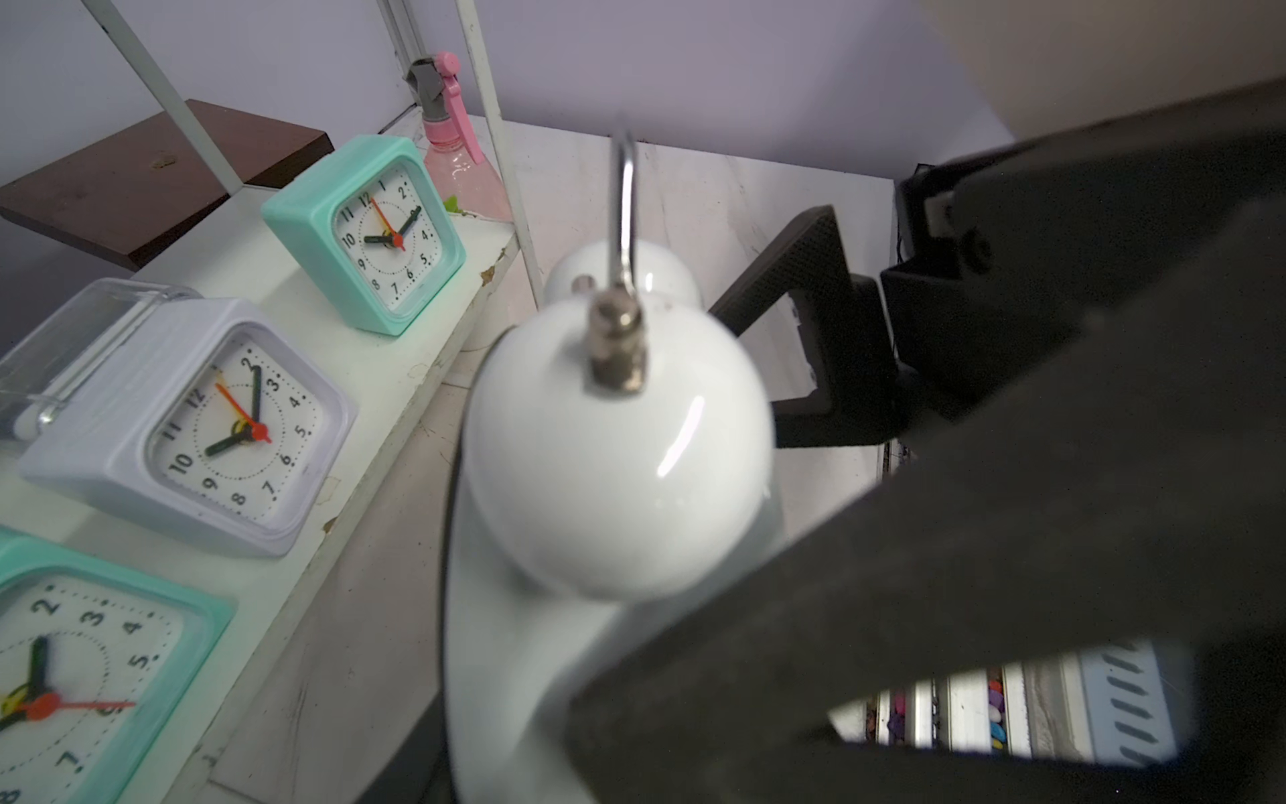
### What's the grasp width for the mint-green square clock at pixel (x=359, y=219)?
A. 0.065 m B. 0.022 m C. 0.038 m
A. 0.065 m

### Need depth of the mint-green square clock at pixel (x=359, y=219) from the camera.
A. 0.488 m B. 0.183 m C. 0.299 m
B. 0.183 m

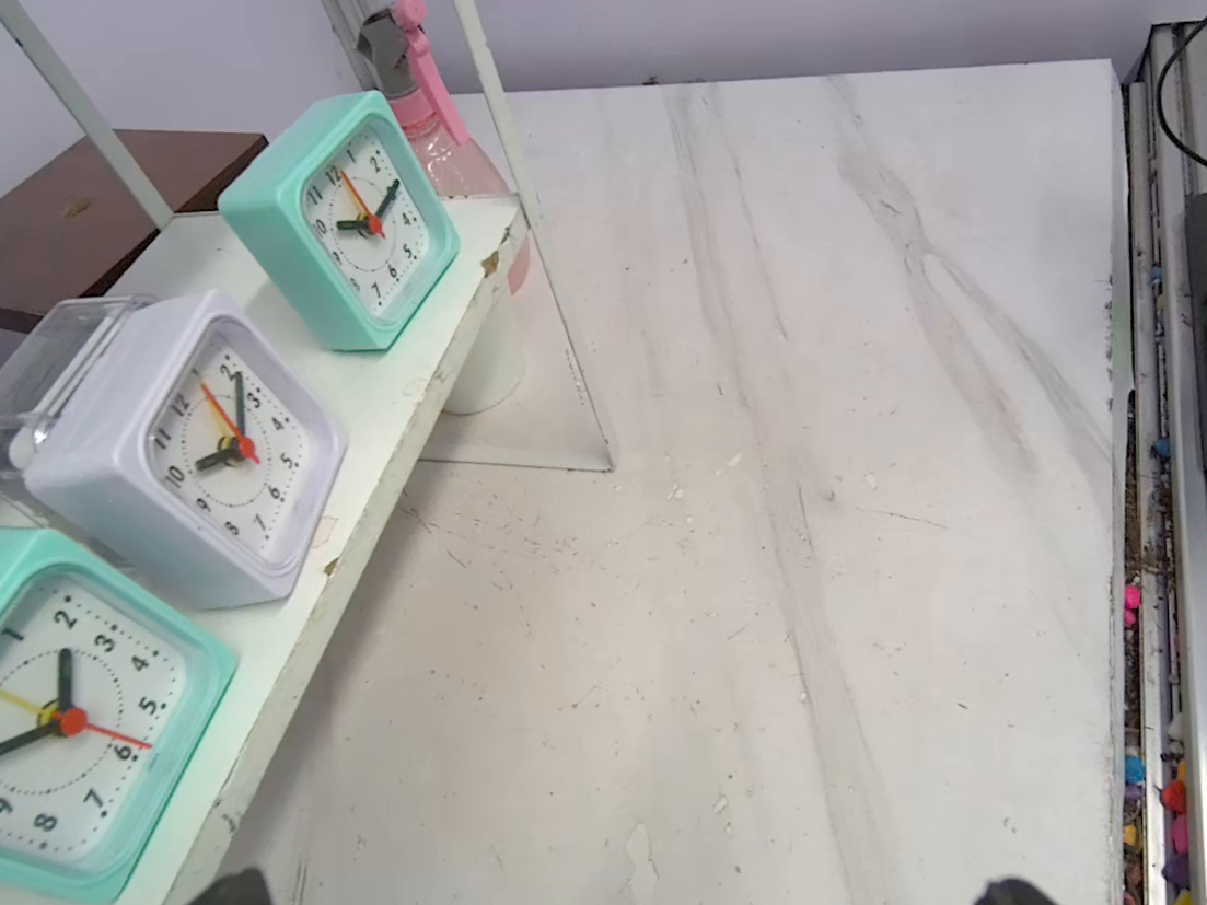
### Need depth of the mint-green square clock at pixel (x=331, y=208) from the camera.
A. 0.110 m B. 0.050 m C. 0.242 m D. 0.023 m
C. 0.242 m

